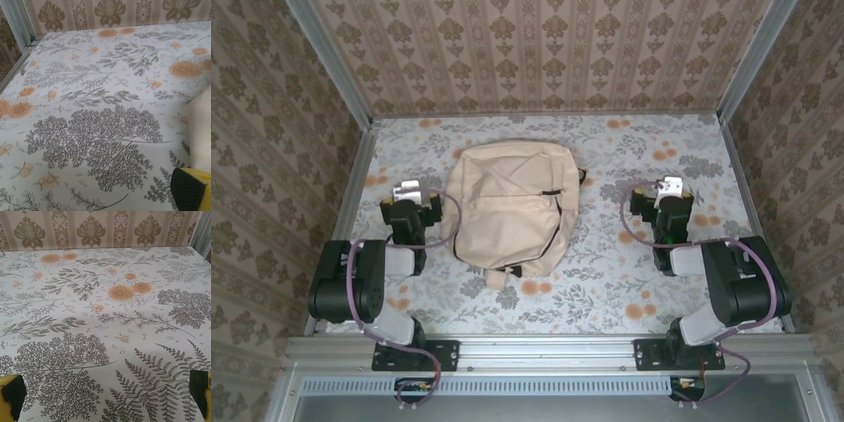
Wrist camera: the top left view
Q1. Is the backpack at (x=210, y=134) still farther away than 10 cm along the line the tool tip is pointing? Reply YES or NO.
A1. NO

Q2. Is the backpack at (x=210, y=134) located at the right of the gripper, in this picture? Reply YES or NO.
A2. YES

